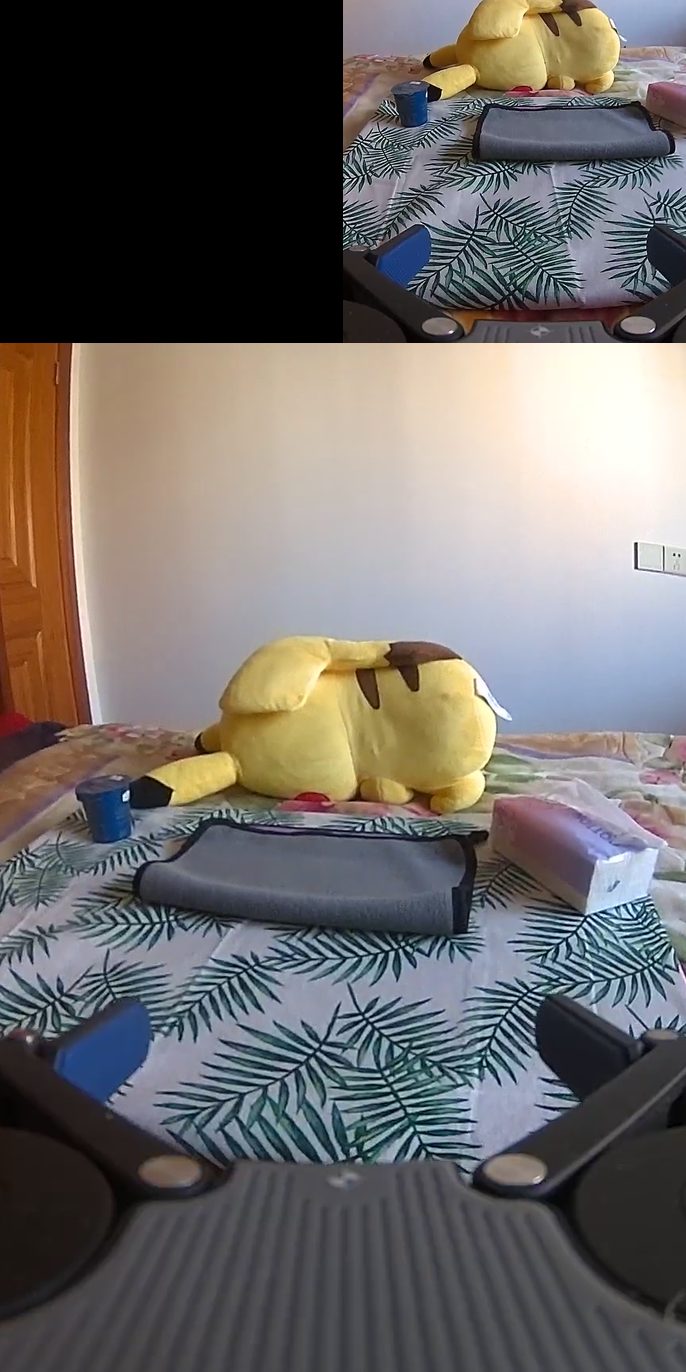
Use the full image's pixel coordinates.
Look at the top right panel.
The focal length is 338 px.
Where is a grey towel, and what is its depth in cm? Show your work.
Pixel: (569, 133)
Endpoints: (474, 134), (666, 132)
Apparent size = √((666 - 474)² + (134 - 132)²) = 192 px
True size ≈ 27.1 cm
Depth = focal length × true size / apparent size = 338 × 27.1 / 192 = 47.7 cm
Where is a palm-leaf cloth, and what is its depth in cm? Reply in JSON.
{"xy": [538, 211], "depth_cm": 35.8}
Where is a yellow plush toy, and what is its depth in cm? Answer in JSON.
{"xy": [538, 48], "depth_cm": 70.2}
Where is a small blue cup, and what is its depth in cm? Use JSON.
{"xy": [411, 104], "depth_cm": 50.9}
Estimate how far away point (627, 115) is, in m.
0.561
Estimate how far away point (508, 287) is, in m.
0.266
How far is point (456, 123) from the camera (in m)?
0.542
